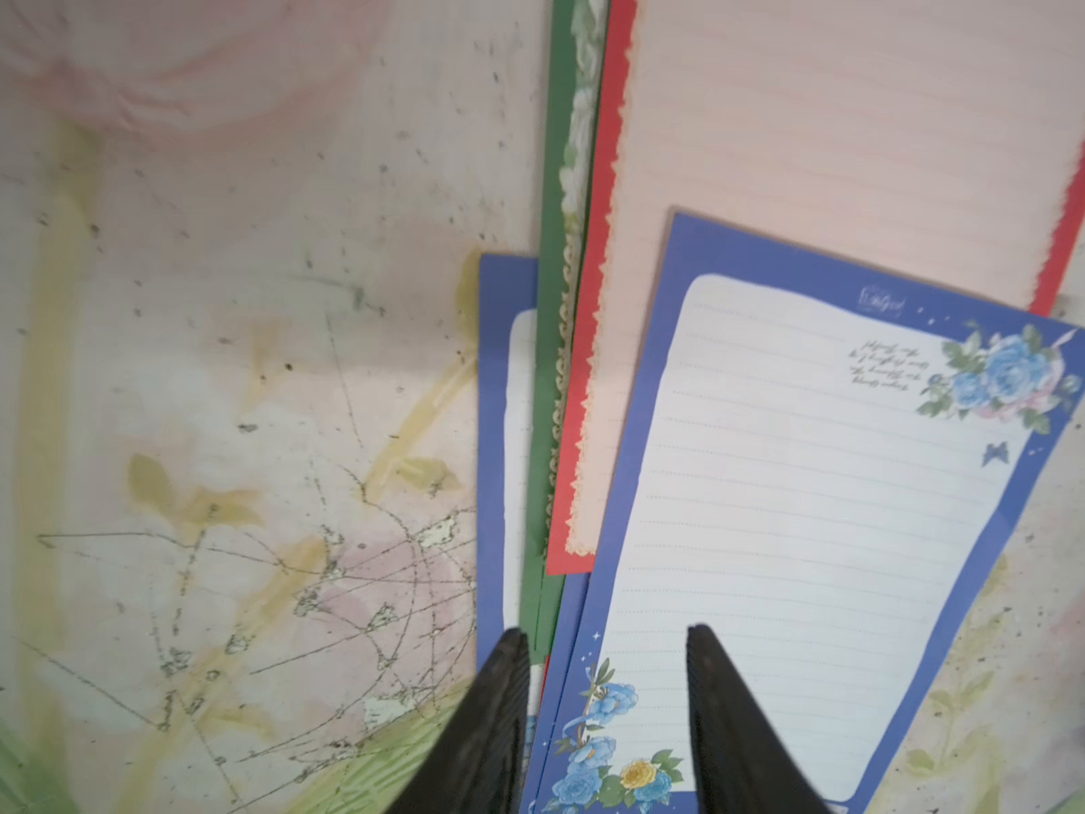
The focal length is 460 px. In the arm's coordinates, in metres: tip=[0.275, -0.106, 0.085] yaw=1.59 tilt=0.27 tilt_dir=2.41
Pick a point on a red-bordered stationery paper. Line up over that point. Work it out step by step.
Red-bordered stationery paper: at (885, 131)
Spot straight below the gripper: (572, 496)
Error right in the image: about 0.102 m
Error up in the image: about 0.110 m
Image right, in the arm's axes = (cos(yaw), sin(yaw)) = (cos(1.59), sin(1.59)) = (-0.019, 1.000)
Image up, in the arm's axes = (-sin(yaw), cos(yaw)) = (-1.000, -0.019)
Move = error right * image right + error up * image up = 0.102 * (-0.019, 1.000) + 0.110 * (-1.000, -0.019) = (-0.112, 0.100) m
New position = tip + move = (0.275, -0.106) + (-0.112, 0.100) = (0.163, -0.006) m
Distance to move = sqrt((-0.112)^2 + 0.100^2) = 0.150 m
Already lined up (within 0.02 m)? 0.150 >= 0.02, so no
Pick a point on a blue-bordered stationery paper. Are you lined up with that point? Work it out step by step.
Blue-bordered stationery paper: at (854, 405)
Spot straight below the gripper: (572, 496)
Error right in the image: about 0.105 m
Error up in the image: about 0.025 m
Image right, in the arm's axes = (cos(yaw), sin(yaw)) = (cos(1.59), sin(1.59)) = (-0.019, 1.000)
Image up, in the arm's axes = (-sin(yaw), cos(yaw)) = (-1.000, -0.019)
Move = error right * image right + error up * image up = 0.105 * (-0.019, 1.000) + 0.025 * (-1.000, -0.019) = (-0.027, 0.105) m
New position = tip + move = (0.275, -0.106) + (-0.027, 0.105) = (0.248, -0.001) m
Distance to move = sqrt((-0.027)^2 + 0.105^2) = 0.108 m
Lined up (within 0.02 m)? 0.108 >= 0.02, so no
